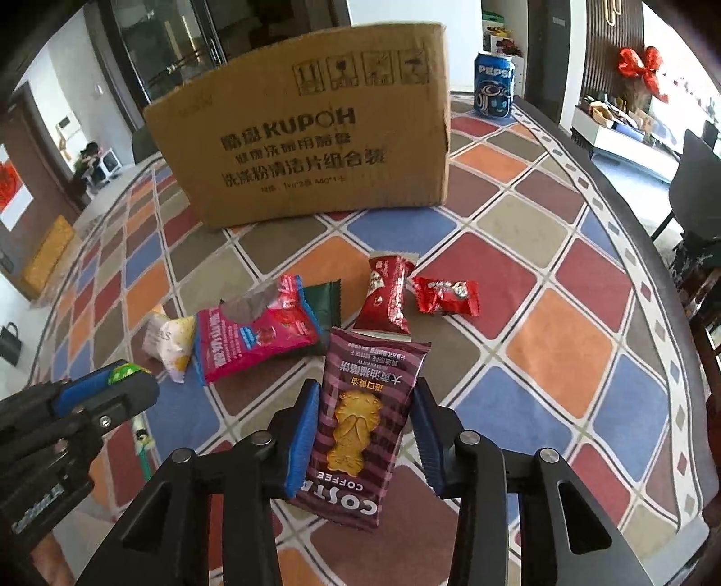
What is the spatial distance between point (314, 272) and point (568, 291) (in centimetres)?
18.4

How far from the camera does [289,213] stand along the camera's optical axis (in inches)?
8.90

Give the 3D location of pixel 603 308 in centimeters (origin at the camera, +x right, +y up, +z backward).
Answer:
(17.2, 0.1, -14.5)

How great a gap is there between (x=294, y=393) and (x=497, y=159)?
0.30 meters

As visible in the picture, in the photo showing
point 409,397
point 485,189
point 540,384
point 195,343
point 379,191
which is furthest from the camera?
point 485,189

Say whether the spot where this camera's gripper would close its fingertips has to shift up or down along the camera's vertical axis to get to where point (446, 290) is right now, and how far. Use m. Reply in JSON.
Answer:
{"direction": "up", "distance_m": 0.048}

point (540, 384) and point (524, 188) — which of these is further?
point (524, 188)

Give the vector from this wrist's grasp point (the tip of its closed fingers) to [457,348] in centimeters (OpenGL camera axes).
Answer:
(5.2, 1.5, -2.3)

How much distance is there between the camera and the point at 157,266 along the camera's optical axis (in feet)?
0.80

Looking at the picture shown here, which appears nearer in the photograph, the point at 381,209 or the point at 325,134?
the point at 325,134

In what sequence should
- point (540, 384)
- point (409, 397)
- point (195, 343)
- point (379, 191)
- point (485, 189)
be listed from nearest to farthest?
point (409, 397)
point (540, 384)
point (195, 343)
point (379, 191)
point (485, 189)

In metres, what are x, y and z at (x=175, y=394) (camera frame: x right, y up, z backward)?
(-0.138, -0.061, -0.162)

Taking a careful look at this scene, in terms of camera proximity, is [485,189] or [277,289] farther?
[485,189]

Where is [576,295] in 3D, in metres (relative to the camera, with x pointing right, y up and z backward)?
(0.150, 0.011, -0.155)

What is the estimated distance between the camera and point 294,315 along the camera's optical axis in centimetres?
15.5

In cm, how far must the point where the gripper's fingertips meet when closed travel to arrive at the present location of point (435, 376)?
4.1

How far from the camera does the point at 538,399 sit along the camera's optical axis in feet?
0.42

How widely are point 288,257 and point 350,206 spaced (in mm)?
65

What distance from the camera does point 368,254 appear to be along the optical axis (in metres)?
0.20

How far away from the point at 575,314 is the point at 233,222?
0.29 meters

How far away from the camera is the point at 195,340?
15.7cm

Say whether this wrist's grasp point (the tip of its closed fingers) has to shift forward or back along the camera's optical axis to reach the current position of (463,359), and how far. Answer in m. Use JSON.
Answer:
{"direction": "forward", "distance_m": 0.019}

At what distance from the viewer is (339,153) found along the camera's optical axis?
17.2 cm

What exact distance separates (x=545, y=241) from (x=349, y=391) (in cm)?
18.9

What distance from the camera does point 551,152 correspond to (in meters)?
0.25

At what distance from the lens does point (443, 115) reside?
0.14 metres

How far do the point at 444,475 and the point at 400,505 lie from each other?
0.234ft
